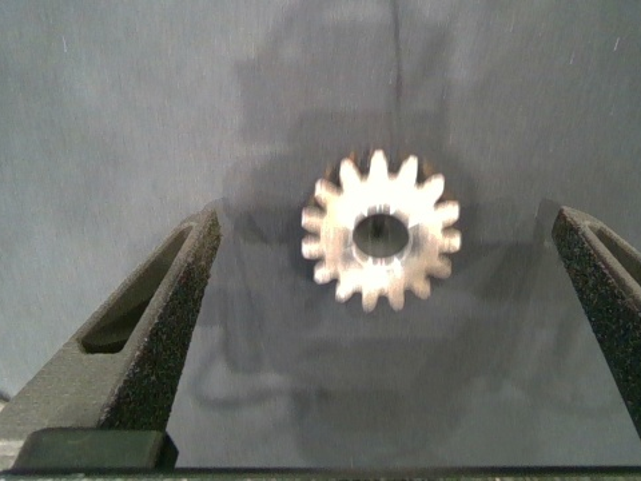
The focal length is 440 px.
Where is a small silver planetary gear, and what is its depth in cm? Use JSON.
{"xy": [381, 241], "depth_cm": 13.6}
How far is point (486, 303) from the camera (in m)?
0.145
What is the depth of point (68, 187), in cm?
13.6
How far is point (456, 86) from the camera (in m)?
0.122
